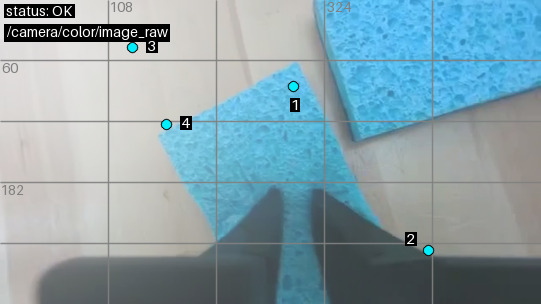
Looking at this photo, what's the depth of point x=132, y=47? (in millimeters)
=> 109 mm.
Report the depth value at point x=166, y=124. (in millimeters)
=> 107 mm from the camera.
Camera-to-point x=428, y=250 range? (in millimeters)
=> Close to 96 mm.
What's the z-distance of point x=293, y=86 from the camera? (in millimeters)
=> Point x=293, y=86 sits about 96 mm away.
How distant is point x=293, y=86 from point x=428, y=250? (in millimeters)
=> ~75 mm
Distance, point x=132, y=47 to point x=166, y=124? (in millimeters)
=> Looks like 34 mm.
